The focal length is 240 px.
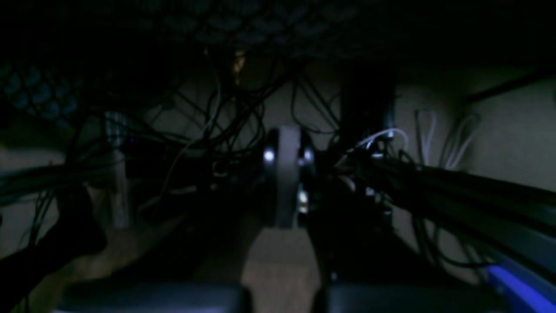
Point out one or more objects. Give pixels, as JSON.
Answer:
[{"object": "blue strip", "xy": [516, 286]}]

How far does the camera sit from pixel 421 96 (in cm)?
38.1
